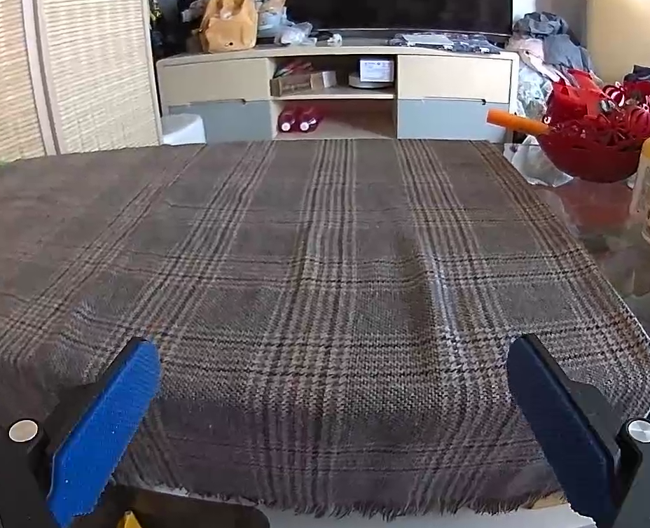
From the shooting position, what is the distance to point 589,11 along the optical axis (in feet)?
4.597

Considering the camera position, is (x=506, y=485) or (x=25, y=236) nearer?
(x=506, y=485)

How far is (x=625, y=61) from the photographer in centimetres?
135.9

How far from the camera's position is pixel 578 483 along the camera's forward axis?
6.8cm

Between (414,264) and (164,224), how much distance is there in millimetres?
272

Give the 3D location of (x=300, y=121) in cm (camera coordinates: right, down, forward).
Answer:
(-10.3, -59.9, 175.0)

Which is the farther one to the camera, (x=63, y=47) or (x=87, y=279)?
(x=63, y=47)

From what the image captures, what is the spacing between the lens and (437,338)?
0.288 meters

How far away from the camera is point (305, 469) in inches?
11.48

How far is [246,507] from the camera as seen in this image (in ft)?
1.105

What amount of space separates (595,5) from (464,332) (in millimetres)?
1910

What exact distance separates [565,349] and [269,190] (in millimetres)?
380

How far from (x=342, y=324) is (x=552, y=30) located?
1.914 metres

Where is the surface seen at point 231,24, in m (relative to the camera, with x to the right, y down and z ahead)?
(-0.378, -0.943, 1.499)

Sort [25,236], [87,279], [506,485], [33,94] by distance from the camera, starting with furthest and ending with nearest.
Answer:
[33,94] → [25,236] → [87,279] → [506,485]

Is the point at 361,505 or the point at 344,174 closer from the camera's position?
the point at 361,505

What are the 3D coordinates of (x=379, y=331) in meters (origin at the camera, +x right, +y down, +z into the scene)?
(0.039, 0.048, 0.304)

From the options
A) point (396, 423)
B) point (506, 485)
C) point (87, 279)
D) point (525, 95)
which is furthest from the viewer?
point (525, 95)

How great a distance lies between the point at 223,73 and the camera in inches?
61.65

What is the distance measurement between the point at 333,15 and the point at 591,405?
6.604 ft

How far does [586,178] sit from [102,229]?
2.072 feet

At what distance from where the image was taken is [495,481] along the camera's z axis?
0.938 feet

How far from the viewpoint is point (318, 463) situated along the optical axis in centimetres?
28.5
